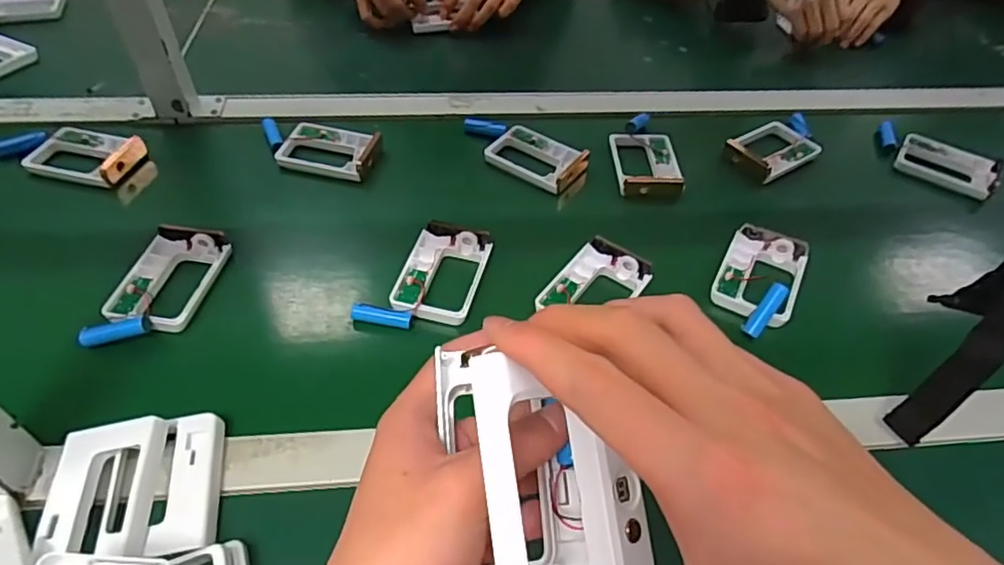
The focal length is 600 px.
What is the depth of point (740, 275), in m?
0.536
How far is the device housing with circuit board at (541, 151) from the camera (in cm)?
65.1
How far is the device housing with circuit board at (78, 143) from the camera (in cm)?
61.4
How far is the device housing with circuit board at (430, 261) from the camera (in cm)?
53.3
